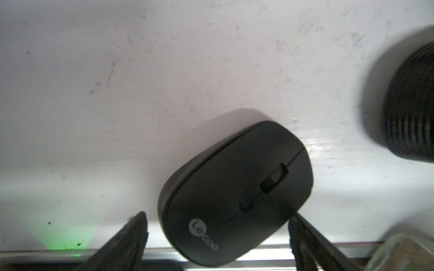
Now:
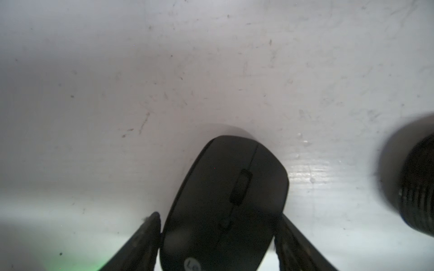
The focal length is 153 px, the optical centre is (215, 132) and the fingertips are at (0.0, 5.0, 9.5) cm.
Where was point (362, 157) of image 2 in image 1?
[345, 89]
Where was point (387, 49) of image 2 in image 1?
out of view
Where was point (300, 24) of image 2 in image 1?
out of view
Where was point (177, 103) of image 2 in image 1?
[143, 47]
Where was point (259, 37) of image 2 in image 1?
out of view
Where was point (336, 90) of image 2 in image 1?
[315, 13]
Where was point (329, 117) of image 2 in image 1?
[309, 47]
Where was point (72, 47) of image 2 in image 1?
out of view
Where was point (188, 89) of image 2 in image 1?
[153, 31]
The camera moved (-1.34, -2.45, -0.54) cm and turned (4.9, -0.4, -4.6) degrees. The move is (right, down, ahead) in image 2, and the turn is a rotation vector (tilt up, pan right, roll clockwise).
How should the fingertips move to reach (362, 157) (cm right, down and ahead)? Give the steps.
Same point in image 1: (345, 89)
Lens distortion: small
Without the rotation = (345, 89) rotated by (-4.9, 0.4, 4.6) degrees = (347, 113)
Shift in y = 113 - 157 = -44 px
Pixels from centre = 113 - 132 = -19 px
Depth = (focal length × move down - pixels from centre × move ahead) / shift = (153 × (-2.45) - (-19) × (-0.54)) / (-44) = (-374.85 - 10.26) / (-44) = -385.11 / (-44) = 8.8 cm
Right of the camera = (x - centre x) × depth / focal length = (362 - 215) × 8.8 / 153 = 8.5 cm
Down from the camera = (y - centre y) × depth / focal length = (157 - 132) × 8.8 / 153 = 1.4 cm
Offset = (right, down, depth) - fingertips = (8.5, 1.4, 8.8) - (0.0, 5.0, 9.5) = (8.5, -3.6, -0.7) cm
Is that point where the fingertips would close? no
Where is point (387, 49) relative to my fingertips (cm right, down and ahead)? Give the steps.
Same point in image 1: out of view, so can't triangulate
Estimated depth ≈ 8.5 cm
Right of the camera ≈ 9.6 cm
Down from the camera ≈ -4.4 cm
Offset = (right, down, depth) - fingertips = (9.6, -4.4, 8.5) - (0.0, 5.0, 9.5) = (9.6, -9.4, -1.0) cm
Is that point where the fingertips would close? no
